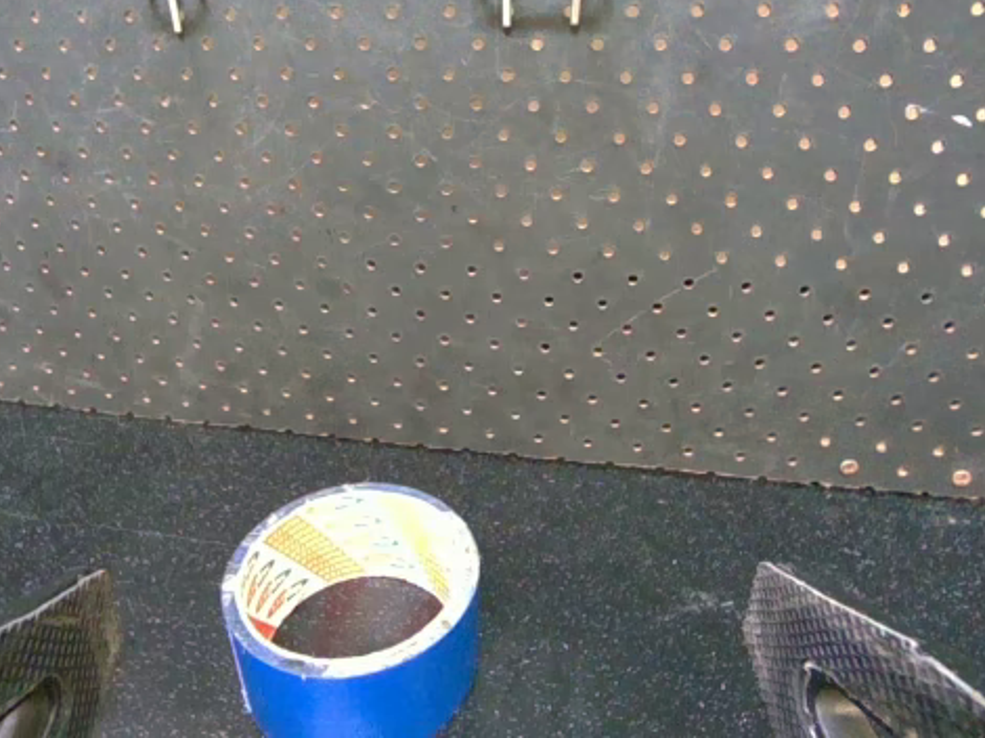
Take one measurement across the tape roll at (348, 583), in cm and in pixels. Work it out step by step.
Actual span ≈ 8.4 cm
Edge pixels: (223, 610), (476, 610)
Apparent span = 476 − 223 = 253 px
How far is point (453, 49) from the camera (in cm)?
30.3
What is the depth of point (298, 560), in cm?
27.1
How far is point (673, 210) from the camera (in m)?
0.315
